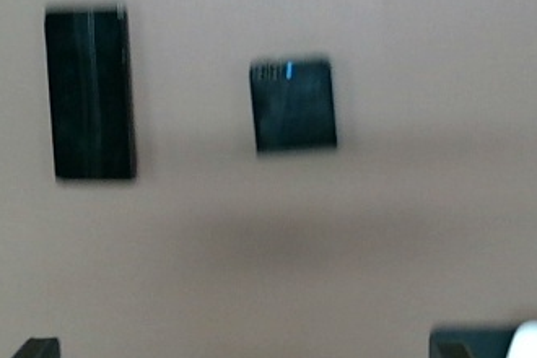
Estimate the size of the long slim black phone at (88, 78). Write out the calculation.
True size ~ 15.0 cm
Edge pixels: (84, 8), (95, 178)
Size in pixels = sqrt((95 - 84)**2 + (178 - 8)**2) = 170 px
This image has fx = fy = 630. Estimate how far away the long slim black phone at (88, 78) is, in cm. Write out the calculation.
Distance from the camera = focal length * true size / size in pixels = 630 * 15.0 / 170 = 55.6 cm
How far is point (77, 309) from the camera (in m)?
0.600
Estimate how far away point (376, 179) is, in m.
0.559
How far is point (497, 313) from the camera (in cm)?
57.5
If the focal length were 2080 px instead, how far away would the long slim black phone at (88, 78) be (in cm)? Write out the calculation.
Distance from the camera = focal length * true size / size in pixels = 2080 * 15.0 / 170 = 183.5 cm
